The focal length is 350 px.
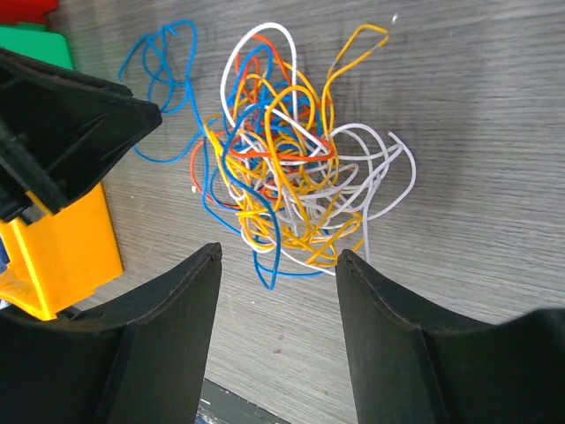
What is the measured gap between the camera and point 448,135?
16.0cm

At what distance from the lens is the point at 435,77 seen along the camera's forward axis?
0.156 meters

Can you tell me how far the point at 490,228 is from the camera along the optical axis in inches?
6.39

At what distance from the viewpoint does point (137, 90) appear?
262 mm

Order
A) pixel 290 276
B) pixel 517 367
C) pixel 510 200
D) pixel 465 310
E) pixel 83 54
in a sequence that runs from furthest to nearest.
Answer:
pixel 83 54
pixel 290 276
pixel 465 310
pixel 510 200
pixel 517 367

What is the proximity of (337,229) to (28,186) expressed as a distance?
0.516 feet

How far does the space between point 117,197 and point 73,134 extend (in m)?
0.151

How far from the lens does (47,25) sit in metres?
0.291

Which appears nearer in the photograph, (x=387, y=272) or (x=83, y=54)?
(x=387, y=272)

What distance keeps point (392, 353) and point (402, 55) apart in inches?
5.47

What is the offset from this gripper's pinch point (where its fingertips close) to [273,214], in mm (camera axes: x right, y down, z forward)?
(-2, -17, 17)

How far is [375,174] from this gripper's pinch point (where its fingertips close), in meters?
0.067

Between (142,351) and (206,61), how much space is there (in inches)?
7.80

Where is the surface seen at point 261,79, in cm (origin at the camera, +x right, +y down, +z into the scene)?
(-1.1, -6.8, 17.7)

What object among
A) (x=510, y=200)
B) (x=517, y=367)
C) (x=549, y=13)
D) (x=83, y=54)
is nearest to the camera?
(x=517, y=367)

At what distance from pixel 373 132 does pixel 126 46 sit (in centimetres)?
20.1

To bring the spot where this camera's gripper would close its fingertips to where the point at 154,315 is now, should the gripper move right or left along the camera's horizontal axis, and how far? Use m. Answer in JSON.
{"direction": "left", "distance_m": 0.025}

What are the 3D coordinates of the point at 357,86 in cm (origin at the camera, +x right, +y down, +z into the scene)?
(3.7, -6.4, 17.5)

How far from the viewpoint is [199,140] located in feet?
0.798

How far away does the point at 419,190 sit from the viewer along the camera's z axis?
174 mm

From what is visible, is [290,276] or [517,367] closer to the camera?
[517,367]

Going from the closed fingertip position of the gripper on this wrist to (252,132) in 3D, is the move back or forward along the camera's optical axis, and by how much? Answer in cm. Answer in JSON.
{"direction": "forward", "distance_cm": 2.2}

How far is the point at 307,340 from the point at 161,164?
173 millimetres

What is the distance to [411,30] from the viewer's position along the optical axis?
0.155 metres

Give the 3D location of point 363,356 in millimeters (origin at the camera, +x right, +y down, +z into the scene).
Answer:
(22, 41, 97)

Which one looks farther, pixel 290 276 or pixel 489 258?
pixel 290 276

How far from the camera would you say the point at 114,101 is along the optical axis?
18.8cm
